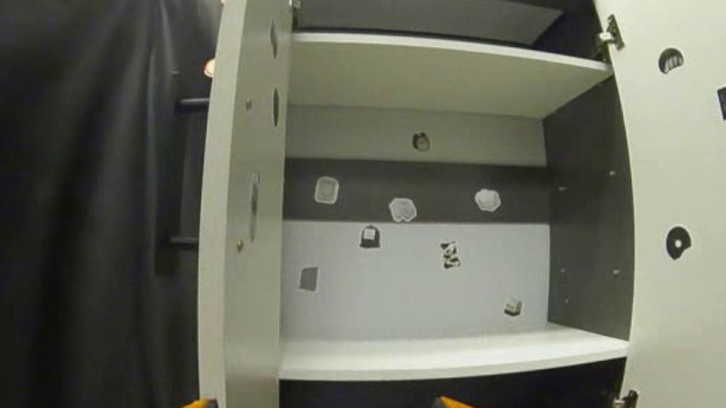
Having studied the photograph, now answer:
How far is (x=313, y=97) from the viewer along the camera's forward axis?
736mm

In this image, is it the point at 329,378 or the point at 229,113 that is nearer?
the point at 229,113

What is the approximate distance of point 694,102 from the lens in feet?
1.284

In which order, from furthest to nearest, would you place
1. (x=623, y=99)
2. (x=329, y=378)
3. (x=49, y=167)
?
1. (x=49, y=167)
2. (x=623, y=99)
3. (x=329, y=378)

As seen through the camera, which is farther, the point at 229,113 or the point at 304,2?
the point at 304,2

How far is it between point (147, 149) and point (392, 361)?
788 millimetres

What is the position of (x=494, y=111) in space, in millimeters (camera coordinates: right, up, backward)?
(249, 195, -788)

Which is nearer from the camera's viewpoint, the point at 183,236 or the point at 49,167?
the point at 49,167

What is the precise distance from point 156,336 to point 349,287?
499mm

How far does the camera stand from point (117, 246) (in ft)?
2.754

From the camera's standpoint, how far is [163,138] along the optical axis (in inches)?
37.39

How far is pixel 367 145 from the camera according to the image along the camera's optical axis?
759 millimetres

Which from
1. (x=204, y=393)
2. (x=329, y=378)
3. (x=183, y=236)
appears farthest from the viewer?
(x=183, y=236)

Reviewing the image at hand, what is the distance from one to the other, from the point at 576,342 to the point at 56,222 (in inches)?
34.46

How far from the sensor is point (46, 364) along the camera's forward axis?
23.06 inches

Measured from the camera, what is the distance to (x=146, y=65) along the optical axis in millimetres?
958

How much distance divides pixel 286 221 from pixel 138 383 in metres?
0.576

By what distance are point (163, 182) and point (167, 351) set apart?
0.439 metres

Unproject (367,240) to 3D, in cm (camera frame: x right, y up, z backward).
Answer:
(0.7, -6.9, -73.5)

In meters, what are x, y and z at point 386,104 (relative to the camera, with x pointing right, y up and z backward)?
(0.044, 0.200, -0.770)

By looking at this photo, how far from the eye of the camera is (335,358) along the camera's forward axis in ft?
1.614

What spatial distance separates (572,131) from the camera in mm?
692

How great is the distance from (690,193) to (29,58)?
3.159 feet
